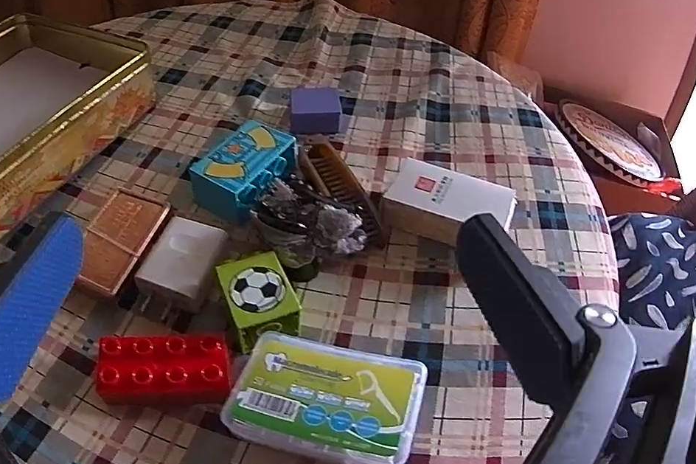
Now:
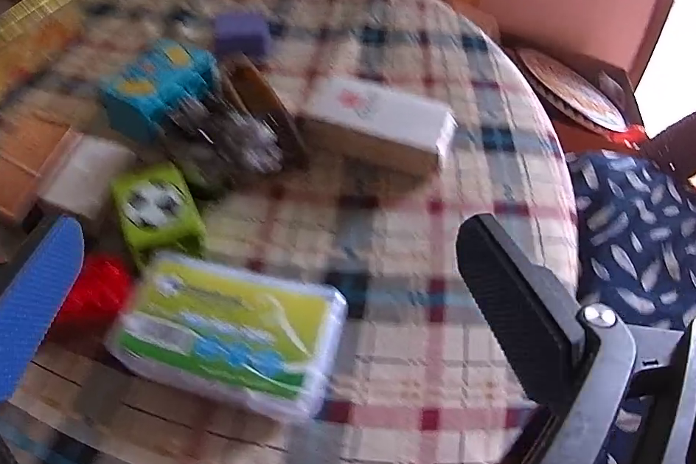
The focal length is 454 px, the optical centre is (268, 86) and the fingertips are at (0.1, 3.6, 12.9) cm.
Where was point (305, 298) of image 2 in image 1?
[396, 371]
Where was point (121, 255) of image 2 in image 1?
[222, 332]
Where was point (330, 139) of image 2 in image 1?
[405, 219]
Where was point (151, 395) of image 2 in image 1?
[256, 455]
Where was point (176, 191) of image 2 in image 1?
[276, 276]
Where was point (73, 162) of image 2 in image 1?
[166, 241]
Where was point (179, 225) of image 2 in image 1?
[279, 306]
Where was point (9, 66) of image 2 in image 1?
[87, 136]
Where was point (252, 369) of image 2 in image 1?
[354, 433]
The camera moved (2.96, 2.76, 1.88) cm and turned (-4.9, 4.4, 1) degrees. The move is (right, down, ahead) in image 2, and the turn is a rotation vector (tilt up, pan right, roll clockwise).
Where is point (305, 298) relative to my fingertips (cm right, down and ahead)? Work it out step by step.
Match in image 1: (396, 371)
Lens distortion: too large to triangulate
Depth: about 15.3 cm
Right of the camera: about 1.4 cm
Down from the camera: about 7.7 cm
Offset = (right, down, depth) - fingertips = (1.4, 7.7, 15.3) - (0.1, 3.6, 12.9) = (1.3, 4.1, 2.4) cm
Would the fingertips close on that exact spot? no
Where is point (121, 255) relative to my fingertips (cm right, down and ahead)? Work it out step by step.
Match in image 1: (222, 332)
Lens distortion: too large to triangulate
Depth: about 19.7 cm
Right of the camera: about -7.0 cm
Down from the camera: about 8.0 cm
Offset = (right, down, depth) - fingertips = (-7.0, 8.0, 19.7) - (0.1, 3.6, 12.9) = (-7.1, 4.4, 6.8) cm
Would the fingertips close on that exact spot? no
